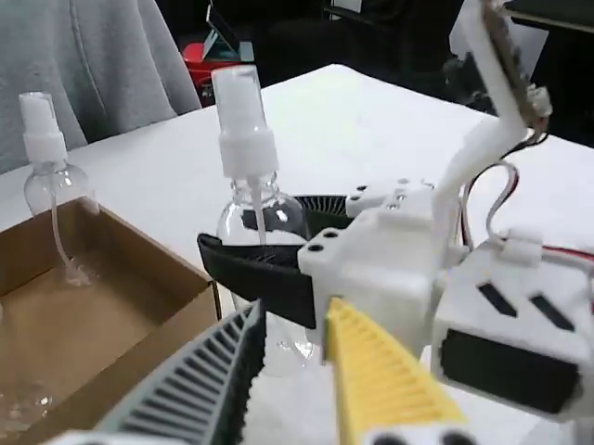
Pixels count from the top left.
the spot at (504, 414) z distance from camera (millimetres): 263
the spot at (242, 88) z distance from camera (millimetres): 162
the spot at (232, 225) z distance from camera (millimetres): 182
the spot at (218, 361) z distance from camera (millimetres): 99
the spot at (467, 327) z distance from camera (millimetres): 125
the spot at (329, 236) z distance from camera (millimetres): 166
